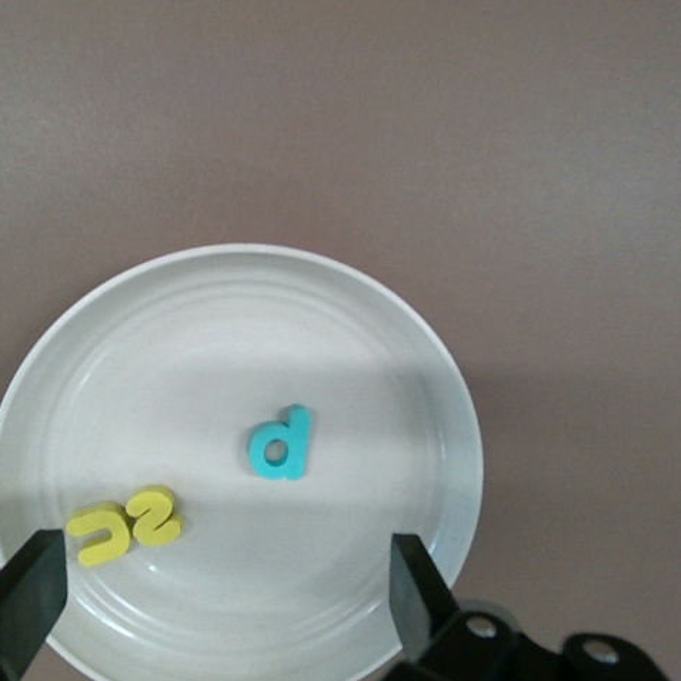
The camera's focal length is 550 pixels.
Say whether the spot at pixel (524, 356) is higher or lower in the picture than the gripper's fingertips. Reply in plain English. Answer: In the picture, the spot at pixel (524, 356) appears higher than the gripper's fingertips.
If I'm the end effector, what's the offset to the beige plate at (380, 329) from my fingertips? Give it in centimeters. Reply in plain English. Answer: To touch the beige plate at (380, 329), the robot must shift its gripper 6cm to the right, 6cm up and 7cm forward.
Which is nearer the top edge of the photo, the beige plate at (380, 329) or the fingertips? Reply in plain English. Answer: The beige plate at (380, 329) is nearer the top of the photo than the fingertips.
